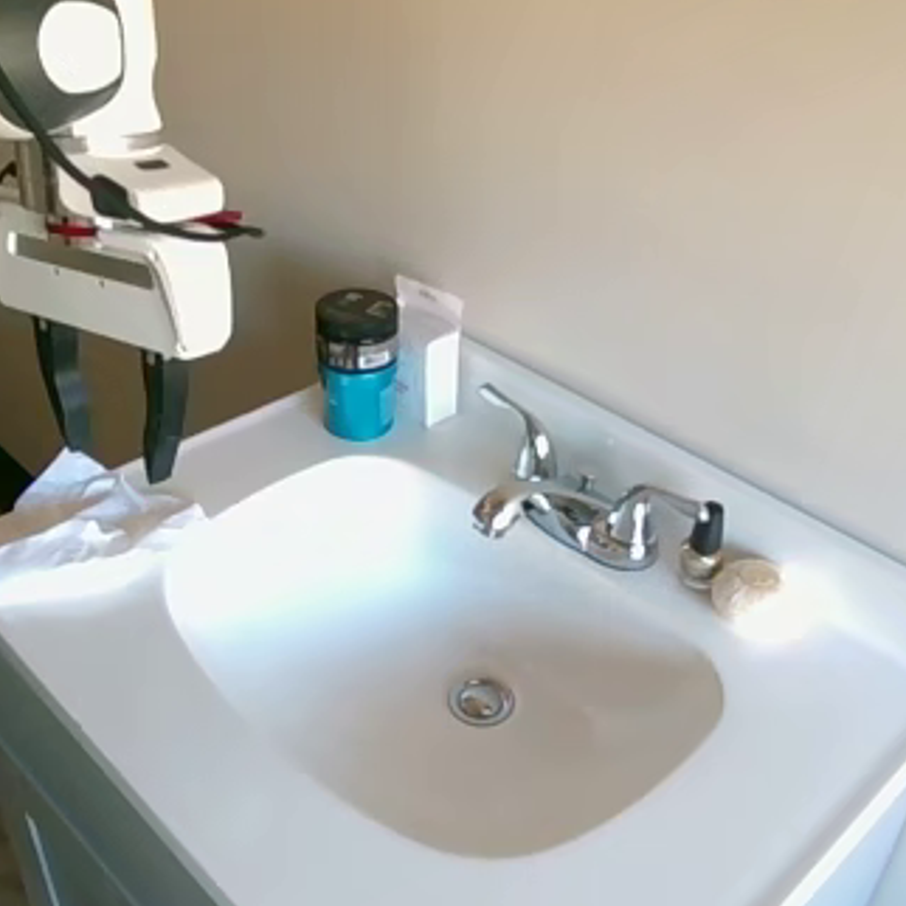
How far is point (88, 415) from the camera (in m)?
0.78
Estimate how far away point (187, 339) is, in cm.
64.9
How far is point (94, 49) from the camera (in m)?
0.58
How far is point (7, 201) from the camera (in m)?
0.72
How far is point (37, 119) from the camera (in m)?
0.56
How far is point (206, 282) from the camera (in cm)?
65.1
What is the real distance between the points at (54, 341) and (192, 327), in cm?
14.8
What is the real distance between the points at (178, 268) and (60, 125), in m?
0.10
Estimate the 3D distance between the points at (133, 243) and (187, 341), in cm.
6.3
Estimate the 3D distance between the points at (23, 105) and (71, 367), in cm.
23.9
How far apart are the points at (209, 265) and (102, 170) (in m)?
0.08
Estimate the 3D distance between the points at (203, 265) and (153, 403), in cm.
10.2
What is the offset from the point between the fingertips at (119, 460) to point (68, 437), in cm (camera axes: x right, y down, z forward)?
-3.8, -1.5, 1.1
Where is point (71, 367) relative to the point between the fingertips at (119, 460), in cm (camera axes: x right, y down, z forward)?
-3.2, -6.3, -0.2
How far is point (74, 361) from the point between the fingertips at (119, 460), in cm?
7.3
